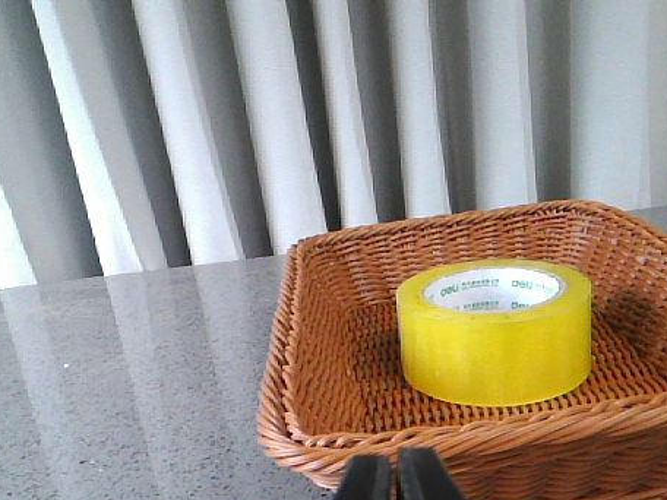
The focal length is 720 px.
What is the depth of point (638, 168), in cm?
73.1
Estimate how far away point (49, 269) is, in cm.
73.6
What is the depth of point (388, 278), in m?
0.55
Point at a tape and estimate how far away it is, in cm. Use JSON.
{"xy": [495, 329], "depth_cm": 35.7}
